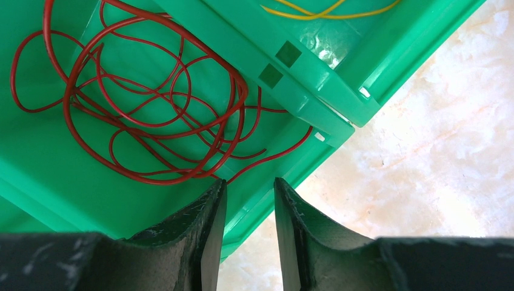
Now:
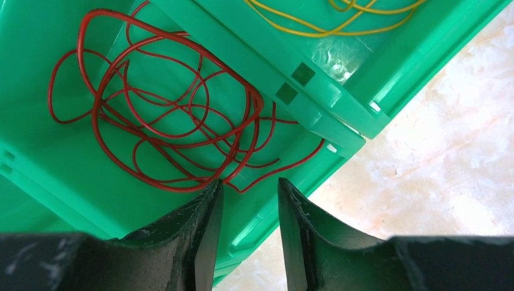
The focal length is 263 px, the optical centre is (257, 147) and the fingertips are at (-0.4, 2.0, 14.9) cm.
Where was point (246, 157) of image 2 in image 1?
[231, 147]
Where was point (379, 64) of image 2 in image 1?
[368, 49]
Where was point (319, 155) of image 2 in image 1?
[307, 144]
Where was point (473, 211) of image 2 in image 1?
[458, 202]
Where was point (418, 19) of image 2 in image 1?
[409, 1]
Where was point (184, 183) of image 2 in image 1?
[166, 176]
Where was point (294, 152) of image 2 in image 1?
[281, 141]
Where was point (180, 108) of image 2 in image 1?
[161, 97]
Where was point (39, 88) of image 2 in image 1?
[1, 73]
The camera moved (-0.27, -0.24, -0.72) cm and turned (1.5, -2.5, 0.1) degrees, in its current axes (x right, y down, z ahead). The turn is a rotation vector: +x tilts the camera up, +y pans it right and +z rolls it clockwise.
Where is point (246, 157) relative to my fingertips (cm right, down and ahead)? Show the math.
In image 1: (231, 147)
Lens distortion: small
Without the rotation = (231, 147) rotated by (-1.5, 2.5, -0.1) degrees = (243, 154)
Shift in x = 243 - 246 = -3 px, too small to triangulate
Depth by eye ≈ 17.5 cm
Right of the camera = (x - centre x) * depth / focal length = (246 - 257) * 17.5 / 263 = -0.7 cm
Down from the camera = (y - centre y) * depth / focal length = (157 - 147) * 17.5 / 263 = 0.7 cm
Offset = (right, down, depth) - fingertips = (-0.7, 0.7, 17.5) - (-0.4, 2.0, 14.9) = (-0.3, -1.3, 2.6) cm
Between the fingers? no
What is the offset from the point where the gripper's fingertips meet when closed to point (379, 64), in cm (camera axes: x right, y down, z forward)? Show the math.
In image 1: (368, 49)
Lens distortion: small
Without the rotation = (368, 49) rotated by (-1.5, 2.5, -0.1) degrees = (380, 55)
Shift in y = 55 - 64 = -9 px, too small to triangulate
Depth by eye ≈ 14.7 cm
Right of the camera = (x - centre x) * depth / focal length = (379 - 257) * 14.7 / 263 = 6.8 cm
Down from the camera = (y - centre y) * depth / focal length = (64 - 147) * 14.7 / 263 = -4.6 cm
Offset = (right, down, depth) - fingertips = (6.8, -4.6, 14.7) - (-0.4, 2.0, 14.9) = (7.2, -6.6, -0.2) cm
Between the fingers? no
